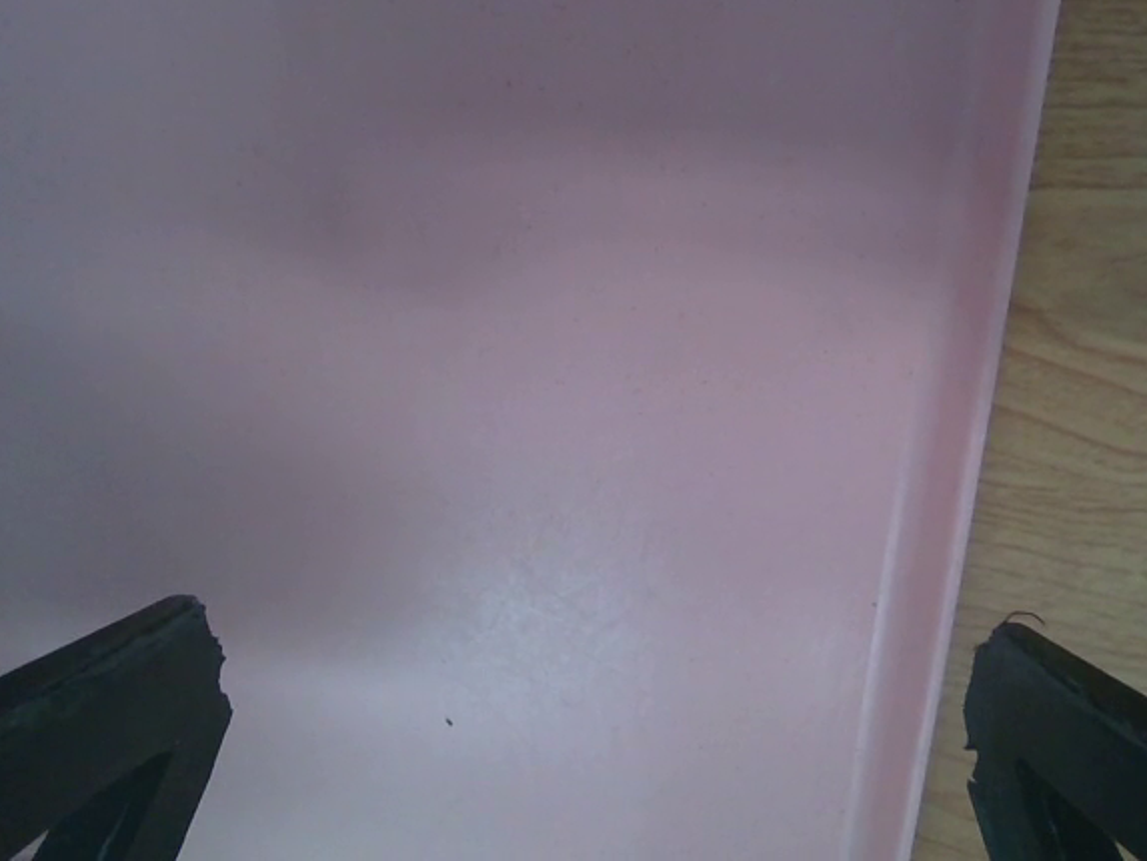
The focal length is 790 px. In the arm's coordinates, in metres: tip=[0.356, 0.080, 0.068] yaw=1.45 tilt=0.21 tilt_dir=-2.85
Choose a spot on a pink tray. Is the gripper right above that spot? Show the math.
Pink tray: pixel (485, 295)
Going straight down, the gripper lands at: (628, 483)
Error right in the picture: about -0.026 m
Error up in the picture: about 0.035 m
Picture right, in the arm's axes = (cos(yaw), sin(yaw)) = (cos(1.45), sin(1.45)) = (0.121, 0.993)
Picture up, in the arm's axes = (-sin(yaw), cos(yaw)) = (-0.993, 0.121)
Move = error right * picture right + error up * picture up = -0.026 * (0.121, 0.993) + 0.035 * (-0.993, 0.121) = (-0.038, -0.022) m
Target = tip + move = (0.356, 0.080) + (-0.038, -0.022) = (0.318, 0.058) m
Distance to move = sqrt((-0.038)^2 + (-0.022)^2) = 0.044 m
Lined up (within 0.02 m)? 0.044 >= 0.02, so no
